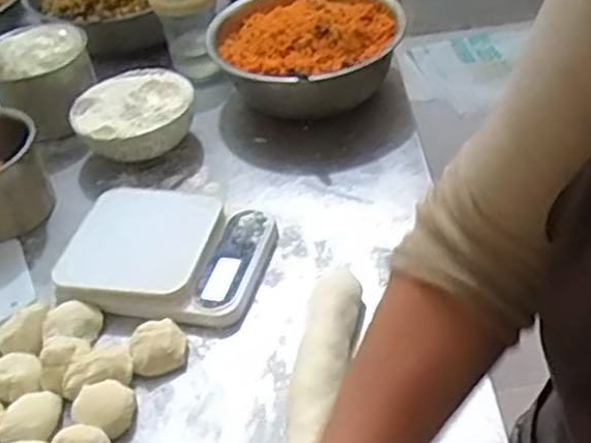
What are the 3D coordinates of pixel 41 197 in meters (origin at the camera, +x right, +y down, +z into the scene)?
(-0.272, -0.026, 0.795)

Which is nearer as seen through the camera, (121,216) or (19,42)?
(121,216)

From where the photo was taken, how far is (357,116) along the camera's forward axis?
0.883 meters

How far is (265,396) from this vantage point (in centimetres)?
60.6

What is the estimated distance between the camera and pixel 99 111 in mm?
865

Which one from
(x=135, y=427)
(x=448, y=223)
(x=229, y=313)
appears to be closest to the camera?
(x=448, y=223)

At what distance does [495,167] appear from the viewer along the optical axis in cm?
35.8

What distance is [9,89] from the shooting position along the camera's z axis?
2.882 feet

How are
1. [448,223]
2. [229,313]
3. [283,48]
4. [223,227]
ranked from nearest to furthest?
[448,223]
[229,313]
[223,227]
[283,48]

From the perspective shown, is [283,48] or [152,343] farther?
[283,48]

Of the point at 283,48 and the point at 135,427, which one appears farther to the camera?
the point at 283,48

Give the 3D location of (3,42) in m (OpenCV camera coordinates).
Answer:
(-0.362, -0.223, 0.924)

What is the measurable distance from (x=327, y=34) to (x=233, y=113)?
5.95 inches

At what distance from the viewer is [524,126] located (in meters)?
0.344

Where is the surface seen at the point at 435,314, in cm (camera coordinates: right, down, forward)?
(7.6, 5.1, 37.6)

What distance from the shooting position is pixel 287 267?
71.7 centimetres

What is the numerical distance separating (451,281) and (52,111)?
2.276 ft

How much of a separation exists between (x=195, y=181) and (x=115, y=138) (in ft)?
0.328

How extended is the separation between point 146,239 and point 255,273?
0.123 m

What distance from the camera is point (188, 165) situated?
0.869 meters

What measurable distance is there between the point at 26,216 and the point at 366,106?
0.414 metres

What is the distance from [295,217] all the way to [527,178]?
16.90 inches

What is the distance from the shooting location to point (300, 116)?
2.900 feet
